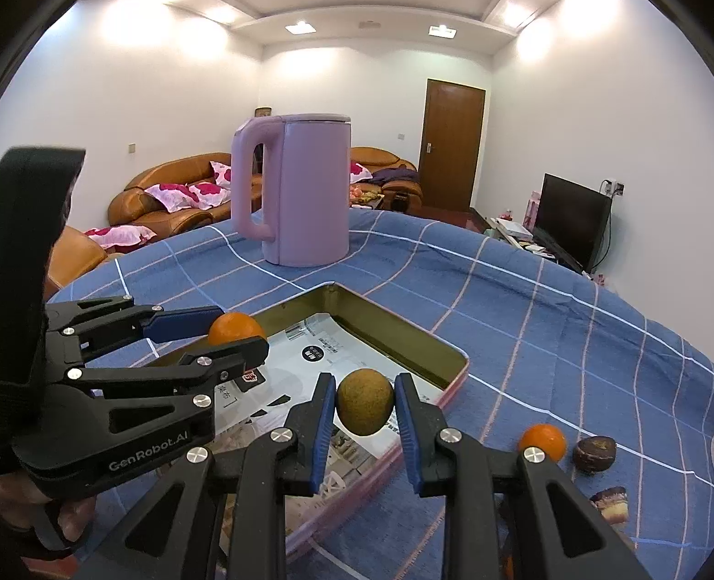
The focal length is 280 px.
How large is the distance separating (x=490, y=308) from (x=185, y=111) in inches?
139.07

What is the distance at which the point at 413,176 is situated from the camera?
10.849ft

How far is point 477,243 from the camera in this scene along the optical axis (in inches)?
14.33

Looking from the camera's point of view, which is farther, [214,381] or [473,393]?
[473,393]

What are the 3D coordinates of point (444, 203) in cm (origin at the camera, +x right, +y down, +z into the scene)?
(134.6, -136.4, 410.9)

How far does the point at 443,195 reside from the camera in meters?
4.048

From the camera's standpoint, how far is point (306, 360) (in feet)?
0.761

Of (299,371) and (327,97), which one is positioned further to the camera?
(327,97)

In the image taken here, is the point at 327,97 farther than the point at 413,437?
Yes

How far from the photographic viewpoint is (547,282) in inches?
11.83

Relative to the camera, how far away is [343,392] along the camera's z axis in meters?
0.107

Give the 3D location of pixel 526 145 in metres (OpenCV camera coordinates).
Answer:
(1.685, -1.489, 2.187)

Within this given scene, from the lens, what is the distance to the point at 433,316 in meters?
0.302

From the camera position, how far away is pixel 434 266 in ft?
1.233

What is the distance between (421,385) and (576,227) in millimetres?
1667

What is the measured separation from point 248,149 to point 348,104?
4159mm

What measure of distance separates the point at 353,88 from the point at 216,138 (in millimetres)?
2068
